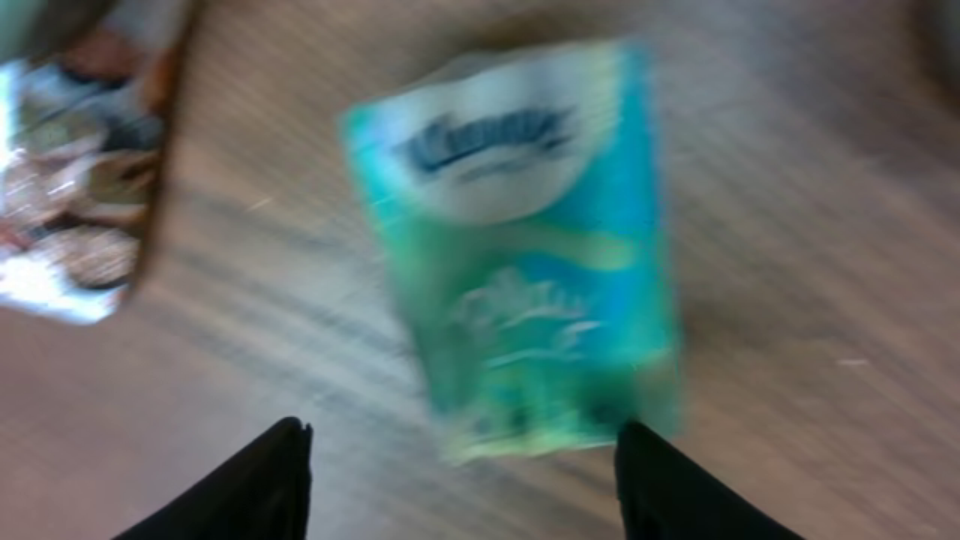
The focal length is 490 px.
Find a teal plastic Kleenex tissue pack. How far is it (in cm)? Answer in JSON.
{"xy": [501, 156], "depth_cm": 8.3}
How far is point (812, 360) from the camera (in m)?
0.111
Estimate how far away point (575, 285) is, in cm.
8.8
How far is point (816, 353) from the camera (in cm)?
11.0
